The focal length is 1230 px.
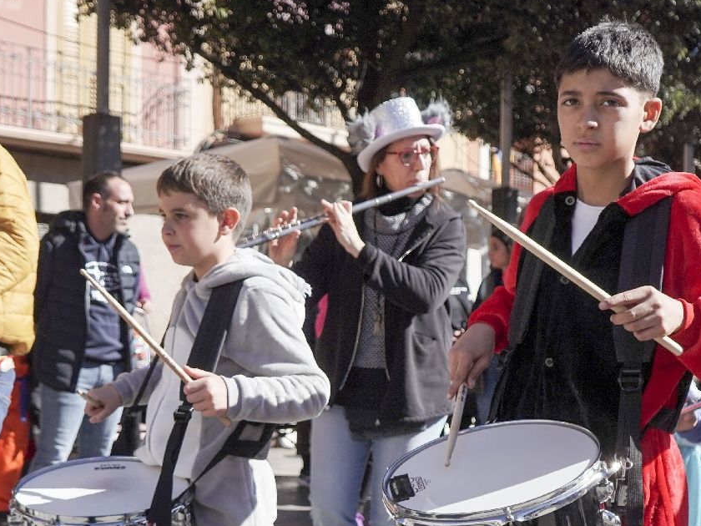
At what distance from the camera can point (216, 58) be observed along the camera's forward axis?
1356 centimetres

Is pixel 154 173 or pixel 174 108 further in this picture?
pixel 174 108

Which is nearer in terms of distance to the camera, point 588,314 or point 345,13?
point 588,314

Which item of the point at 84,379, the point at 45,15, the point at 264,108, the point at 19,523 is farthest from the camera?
the point at 264,108

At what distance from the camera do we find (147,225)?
20.7 metres

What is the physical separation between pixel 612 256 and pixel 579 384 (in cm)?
25

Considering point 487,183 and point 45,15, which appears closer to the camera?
point 487,183

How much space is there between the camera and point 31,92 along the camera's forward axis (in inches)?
774

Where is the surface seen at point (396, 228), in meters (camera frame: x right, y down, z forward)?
(0.16, -0.12, 4.42)

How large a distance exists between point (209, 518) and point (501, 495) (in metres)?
1.10

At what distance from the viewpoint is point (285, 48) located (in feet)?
42.6

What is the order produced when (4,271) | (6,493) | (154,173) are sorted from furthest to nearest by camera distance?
1. (154,173)
2. (6,493)
3. (4,271)

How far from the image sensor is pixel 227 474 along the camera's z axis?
10.1 feet

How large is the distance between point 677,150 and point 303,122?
7.13 m

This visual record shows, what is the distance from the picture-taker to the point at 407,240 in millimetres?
4374

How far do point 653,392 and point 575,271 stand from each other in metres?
0.33

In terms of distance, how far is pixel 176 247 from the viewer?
10.3 ft

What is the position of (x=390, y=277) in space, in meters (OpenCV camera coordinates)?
(0.13, 0.05, 4.04)

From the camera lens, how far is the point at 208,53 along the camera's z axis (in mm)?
13714

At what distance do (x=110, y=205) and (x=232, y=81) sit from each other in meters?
8.13

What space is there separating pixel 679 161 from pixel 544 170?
297 centimetres

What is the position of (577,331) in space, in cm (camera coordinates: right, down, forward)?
(43, 13, 237)

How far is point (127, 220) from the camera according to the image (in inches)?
250
